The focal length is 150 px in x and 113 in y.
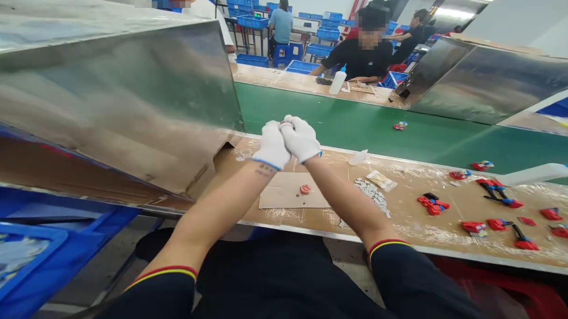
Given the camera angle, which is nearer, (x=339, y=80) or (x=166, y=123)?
(x=166, y=123)

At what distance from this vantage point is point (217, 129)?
422 millimetres

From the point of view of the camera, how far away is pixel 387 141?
1155 mm

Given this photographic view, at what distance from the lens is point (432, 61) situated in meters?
0.79

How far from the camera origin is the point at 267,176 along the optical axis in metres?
0.26

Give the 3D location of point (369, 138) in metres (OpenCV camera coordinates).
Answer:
(0.697, -0.222, 1.149)

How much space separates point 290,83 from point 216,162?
0.91m

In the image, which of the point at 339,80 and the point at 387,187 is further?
the point at 339,80

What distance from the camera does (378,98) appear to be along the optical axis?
1.03 meters

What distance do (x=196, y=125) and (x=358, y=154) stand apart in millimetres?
494

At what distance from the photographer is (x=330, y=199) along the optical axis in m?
0.28

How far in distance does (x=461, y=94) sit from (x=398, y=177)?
1.05m

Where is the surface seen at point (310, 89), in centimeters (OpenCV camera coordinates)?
(18.3, -63.9, 101.2)

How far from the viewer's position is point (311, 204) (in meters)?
0.43

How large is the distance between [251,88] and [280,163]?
98.6 cm

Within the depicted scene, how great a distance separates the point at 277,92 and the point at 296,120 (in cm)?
85.9

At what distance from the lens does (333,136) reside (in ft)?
3.90

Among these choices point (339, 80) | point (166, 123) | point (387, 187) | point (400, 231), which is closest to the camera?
point (166, 123)

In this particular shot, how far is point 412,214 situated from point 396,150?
3.459 feet

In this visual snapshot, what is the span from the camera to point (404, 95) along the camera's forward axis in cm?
108.6

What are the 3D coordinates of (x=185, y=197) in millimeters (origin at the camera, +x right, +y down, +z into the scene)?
(-236, 122, 364)

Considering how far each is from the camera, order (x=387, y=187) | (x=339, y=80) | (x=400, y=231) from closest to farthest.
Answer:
(x=400, y=231)
(x=387, y=187)
(x=339, y=80)

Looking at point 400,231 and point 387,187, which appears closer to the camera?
point 400,231
